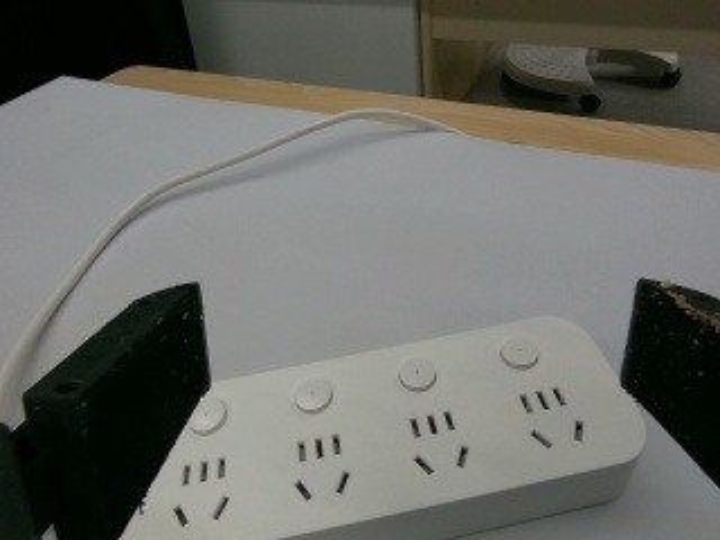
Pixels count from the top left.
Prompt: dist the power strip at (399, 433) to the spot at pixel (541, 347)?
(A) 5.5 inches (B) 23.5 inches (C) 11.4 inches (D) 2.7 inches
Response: D

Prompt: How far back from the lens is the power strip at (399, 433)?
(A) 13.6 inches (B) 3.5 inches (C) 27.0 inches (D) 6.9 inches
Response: D

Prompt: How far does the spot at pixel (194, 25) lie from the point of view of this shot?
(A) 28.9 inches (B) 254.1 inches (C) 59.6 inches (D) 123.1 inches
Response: C

